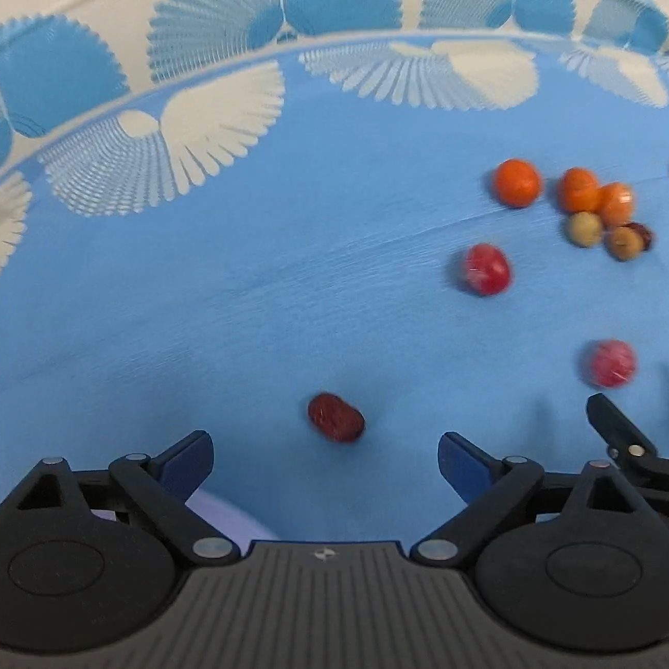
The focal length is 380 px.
Reading the picture upward from its lower edge, which comes last, the orange @ <517, 182> or the wrinkled dark red date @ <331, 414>?
Answer: the orange
If you pull the orange @ <517, 182> toward the centre of the photo, on which side of it are you, right or left?
Answer: left
A vertical line sweeps across the photo from left to right. Which does it reach last, the wrinkled dark red date or the red fruit @ <486, 263>?
Answer: the red fruit
A tray lid slides in from the camera's right side. Which is hidden first: the wrinkled dark red date or the red fruit @ <486, 263>?
Answer: the red fruit
If pixels are streamed from the bottom row upward, does the orange @ <517, 182> arrive after the wrinkled dark red date?
Answer: yes
